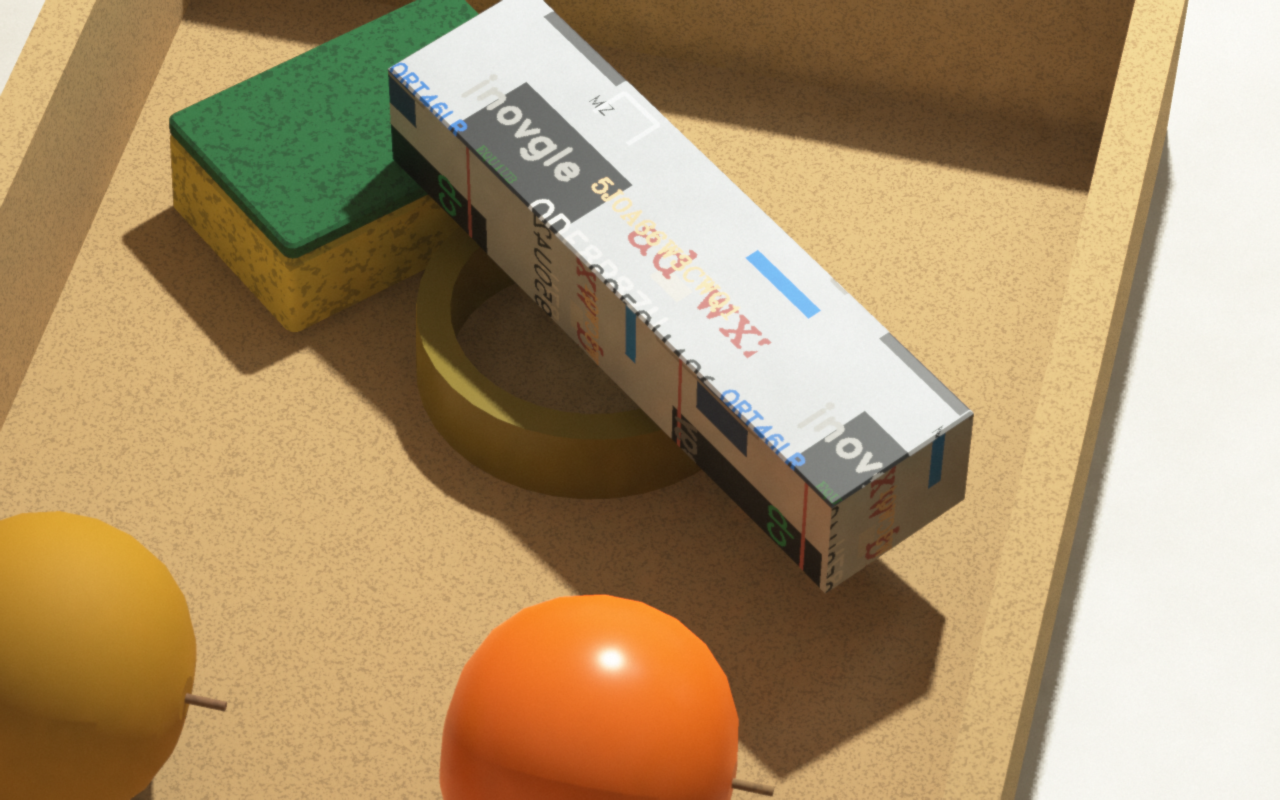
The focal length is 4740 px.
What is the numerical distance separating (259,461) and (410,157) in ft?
0.305

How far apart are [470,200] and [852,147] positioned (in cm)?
14.2

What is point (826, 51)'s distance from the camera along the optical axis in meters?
1.366

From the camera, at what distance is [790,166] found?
4.444 ft

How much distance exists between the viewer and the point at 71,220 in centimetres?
130.6

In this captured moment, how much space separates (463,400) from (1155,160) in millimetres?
213

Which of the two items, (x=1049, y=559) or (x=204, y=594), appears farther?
(x=204, y=594)

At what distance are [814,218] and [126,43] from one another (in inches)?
7.86

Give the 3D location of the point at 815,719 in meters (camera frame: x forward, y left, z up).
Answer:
(1.219, -0.045, -0.082)

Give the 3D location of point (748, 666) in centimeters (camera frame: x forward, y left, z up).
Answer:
(123.0, -2.8, -6.9)

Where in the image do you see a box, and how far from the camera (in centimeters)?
(680,289), 122.4 centimeters

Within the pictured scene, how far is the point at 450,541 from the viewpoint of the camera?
1255mm

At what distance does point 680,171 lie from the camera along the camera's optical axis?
49.09 inches

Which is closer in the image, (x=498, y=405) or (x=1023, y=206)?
(x=498, y=405)

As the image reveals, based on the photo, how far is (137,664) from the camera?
45.00 inches

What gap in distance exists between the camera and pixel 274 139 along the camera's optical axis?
130.3 cm

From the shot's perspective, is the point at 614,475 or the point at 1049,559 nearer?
the point at 1049,559

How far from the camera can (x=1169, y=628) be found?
1.248 metres
